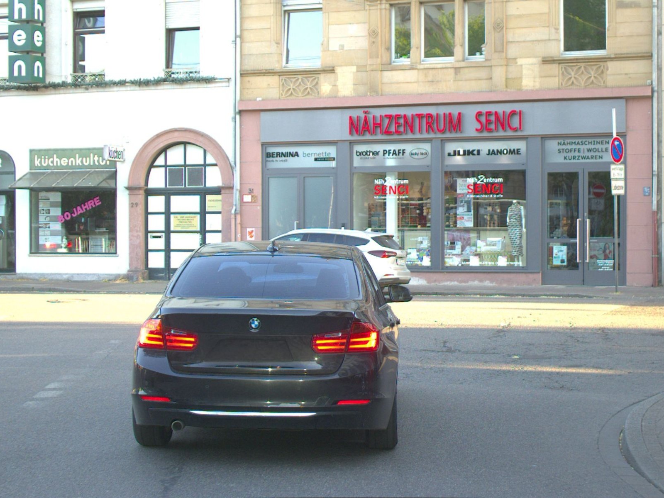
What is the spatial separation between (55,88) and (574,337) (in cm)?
2330

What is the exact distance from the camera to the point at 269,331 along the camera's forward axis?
8750 mm

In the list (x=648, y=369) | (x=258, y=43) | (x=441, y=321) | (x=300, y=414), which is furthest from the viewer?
(x=258, y=43)

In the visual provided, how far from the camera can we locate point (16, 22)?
40027 millimetres

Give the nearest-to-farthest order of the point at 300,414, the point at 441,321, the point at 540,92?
the point at 300,414 < the point at 441,321 < the point at 540,92

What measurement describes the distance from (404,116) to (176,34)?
22.3 feet

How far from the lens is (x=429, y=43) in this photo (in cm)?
3486

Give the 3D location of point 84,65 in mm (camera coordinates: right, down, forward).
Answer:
(-6700, -4927, 38588)

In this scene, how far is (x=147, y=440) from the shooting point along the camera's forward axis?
9.42 meters

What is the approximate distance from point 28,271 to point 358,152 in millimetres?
10326

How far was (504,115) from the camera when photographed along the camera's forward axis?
34.1 m

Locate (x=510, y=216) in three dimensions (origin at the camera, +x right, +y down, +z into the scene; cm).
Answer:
(469, -87, 3736)

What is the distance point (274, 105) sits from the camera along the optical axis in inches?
1423

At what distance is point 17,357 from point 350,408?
927 centimetres

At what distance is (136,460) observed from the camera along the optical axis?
30.8ft

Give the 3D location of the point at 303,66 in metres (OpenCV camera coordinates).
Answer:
(-0.80, -5.00, 39.17)

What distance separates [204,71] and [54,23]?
4444 millimetres

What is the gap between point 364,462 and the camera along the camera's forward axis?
30.9 feet

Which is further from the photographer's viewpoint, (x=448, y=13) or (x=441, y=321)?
(x=448, y=13)

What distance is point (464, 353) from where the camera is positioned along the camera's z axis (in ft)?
54.9

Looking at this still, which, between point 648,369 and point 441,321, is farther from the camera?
point 441,321

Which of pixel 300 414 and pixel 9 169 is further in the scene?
pixel 9 169

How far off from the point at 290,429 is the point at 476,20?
2700cm
